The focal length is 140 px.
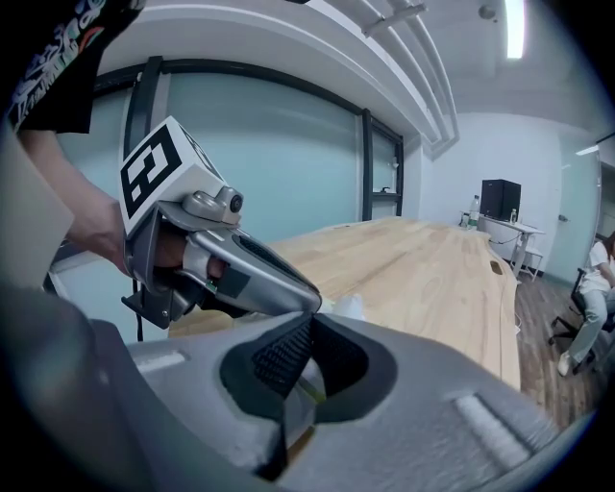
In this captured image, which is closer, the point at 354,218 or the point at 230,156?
the point at 230,156

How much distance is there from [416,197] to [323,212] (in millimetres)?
1555

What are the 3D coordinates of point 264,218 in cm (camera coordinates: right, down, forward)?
(-30.4, -15.7, 93.3)

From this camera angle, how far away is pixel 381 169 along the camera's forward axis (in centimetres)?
163.0

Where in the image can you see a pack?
(350, 308)

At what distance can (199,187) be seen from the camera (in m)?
0.089

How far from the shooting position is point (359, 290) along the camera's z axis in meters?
0.259

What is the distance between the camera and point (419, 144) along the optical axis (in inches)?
59.51

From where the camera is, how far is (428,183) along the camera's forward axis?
78.27 inches

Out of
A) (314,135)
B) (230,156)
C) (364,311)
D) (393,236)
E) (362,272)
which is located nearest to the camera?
(364,311)

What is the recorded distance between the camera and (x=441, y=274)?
27.6 centimetres

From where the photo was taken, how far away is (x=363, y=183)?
4.531 ft

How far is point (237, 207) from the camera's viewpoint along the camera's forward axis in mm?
132

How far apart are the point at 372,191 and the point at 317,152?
0.699 meters

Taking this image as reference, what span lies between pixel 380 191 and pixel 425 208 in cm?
101.1

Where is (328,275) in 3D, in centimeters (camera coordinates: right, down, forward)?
(3.9, 7.4, 31.9)

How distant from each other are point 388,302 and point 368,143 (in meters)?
1.521

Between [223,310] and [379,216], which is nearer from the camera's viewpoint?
[223,310]
